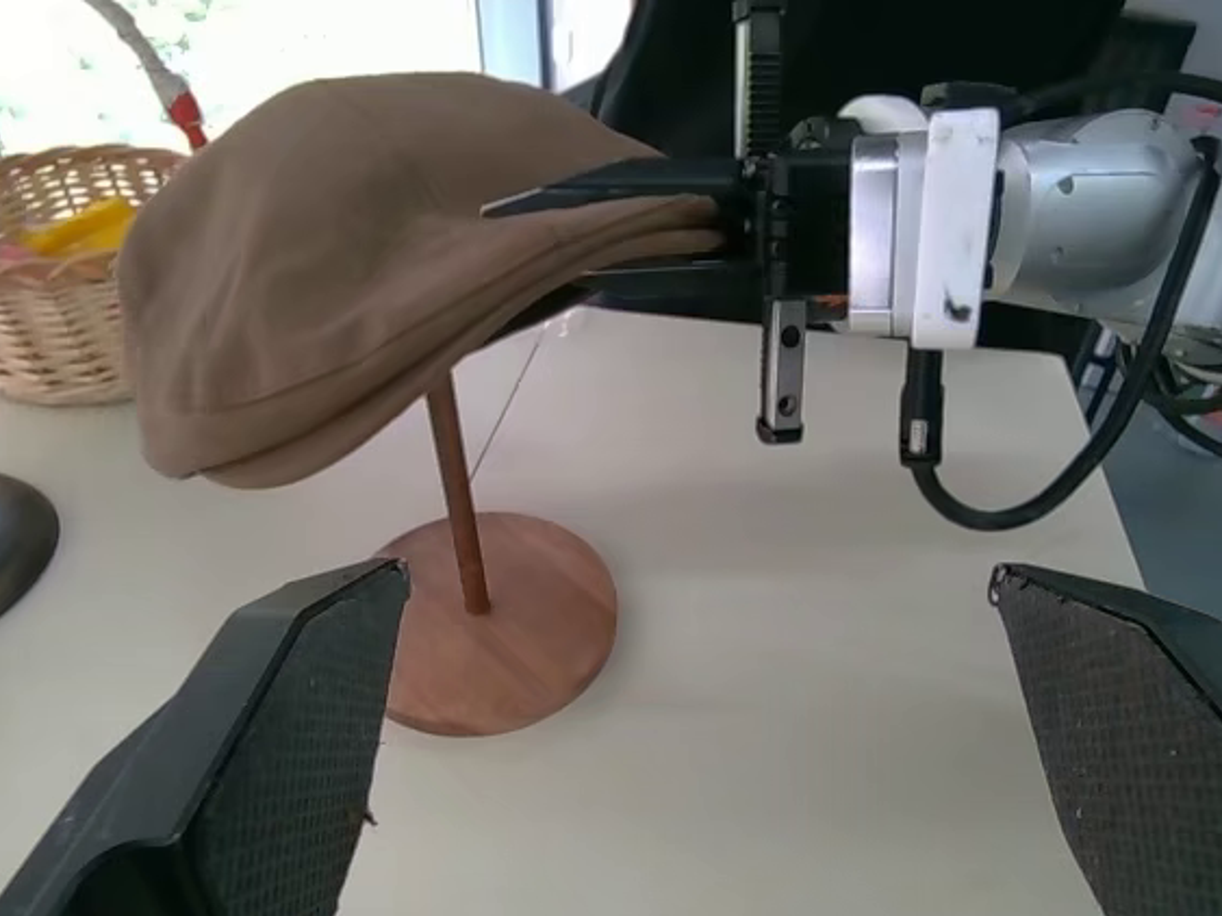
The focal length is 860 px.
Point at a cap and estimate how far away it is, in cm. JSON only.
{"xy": [341, 261], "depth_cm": 25.1}
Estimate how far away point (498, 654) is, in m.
0.397
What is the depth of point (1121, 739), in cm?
7.9
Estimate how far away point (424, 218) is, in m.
0.258
